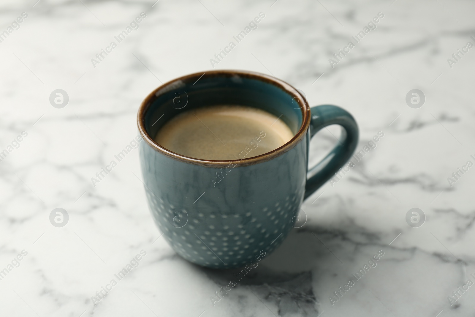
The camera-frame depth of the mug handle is 400 millimetres.
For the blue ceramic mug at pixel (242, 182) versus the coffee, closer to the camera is the blue ceramic mug.
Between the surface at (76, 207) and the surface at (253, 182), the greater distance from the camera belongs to the surface at (76, 207).
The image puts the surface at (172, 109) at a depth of 393 millimetres.
